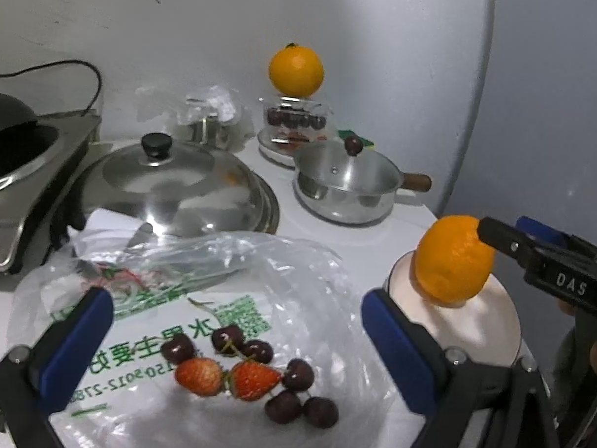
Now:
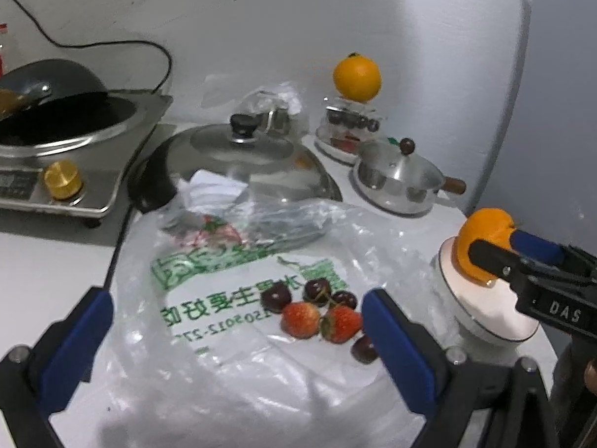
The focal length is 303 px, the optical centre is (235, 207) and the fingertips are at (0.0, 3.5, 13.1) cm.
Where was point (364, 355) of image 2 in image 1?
[280, 415]
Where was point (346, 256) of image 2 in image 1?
[267, 292]
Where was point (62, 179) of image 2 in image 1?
out of view
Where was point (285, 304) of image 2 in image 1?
[184, 359]
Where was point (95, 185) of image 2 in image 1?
out of view
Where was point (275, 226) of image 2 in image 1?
[177, 267]
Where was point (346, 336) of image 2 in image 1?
[253, 397]
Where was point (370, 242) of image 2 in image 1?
[291, 279]
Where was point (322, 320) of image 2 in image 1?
[227, 376]
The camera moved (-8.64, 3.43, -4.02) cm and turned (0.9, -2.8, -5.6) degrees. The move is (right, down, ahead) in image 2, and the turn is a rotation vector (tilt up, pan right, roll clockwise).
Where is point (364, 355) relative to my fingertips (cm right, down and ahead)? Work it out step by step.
In image 1: (280, 415)
Lens distortion: too large to triangulate
Depth by eye ~ 21.7 cm
Right of the camera ~ 10.9 cm
Down from the camera ~ 12.5 cm
From the fingertips = (right, down, depth) - fingertips = (10.9, 12.5, 21.7) - (0.0, 3.5, 13.1) = (10.9, 9.0, 8.6) cm
Would the fingertips close on that exact spot? no
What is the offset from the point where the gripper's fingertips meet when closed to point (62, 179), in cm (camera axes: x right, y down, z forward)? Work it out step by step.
In image 1: out of view, so can't triangulate
Depth by eye ~ 26.3 cm
Right of the camera ~ -17.0 cm
Down from the camera ~ -2.7 cm
From the fingertips = (right, down, depth) - fingertips = (-17.0, -2.7, 26.3) - (0.0, 3.5, 13.1) = (-17.0, -6.2, 13.2) cm
Would the fingertips close on that exact spot? no
